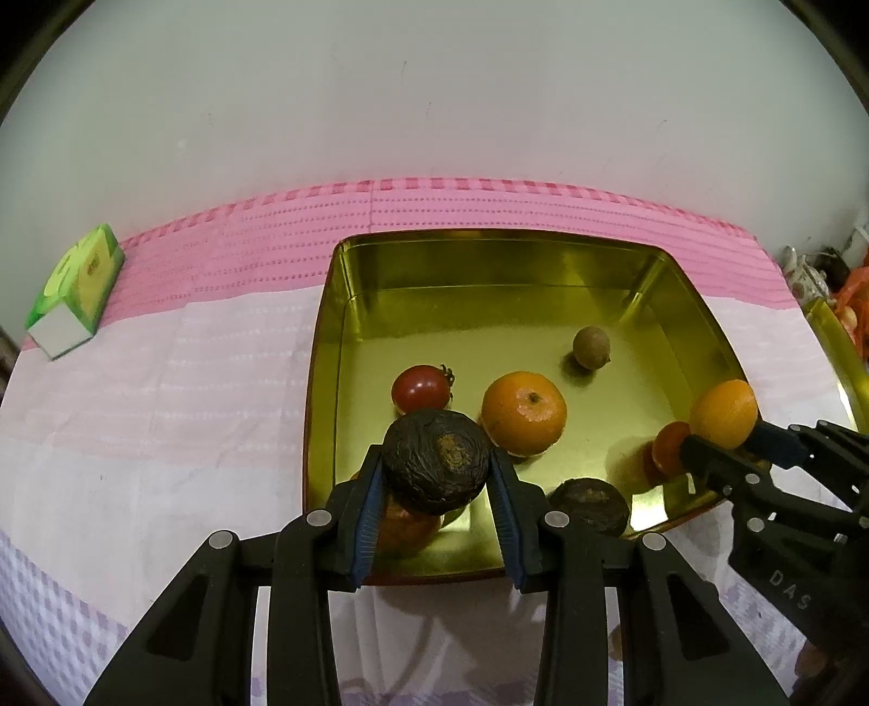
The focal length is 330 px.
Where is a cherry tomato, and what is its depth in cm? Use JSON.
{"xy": [421, 388], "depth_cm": 15.6}
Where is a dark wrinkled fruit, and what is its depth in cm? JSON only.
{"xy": [438, 462], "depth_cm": 10.2}
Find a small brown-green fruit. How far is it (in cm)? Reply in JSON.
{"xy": [591, 346], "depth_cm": 17.8}
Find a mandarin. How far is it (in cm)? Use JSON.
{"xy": [524, 413], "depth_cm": 14.3}
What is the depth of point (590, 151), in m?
0.285
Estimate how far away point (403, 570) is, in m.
0.133
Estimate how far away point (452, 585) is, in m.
0.129
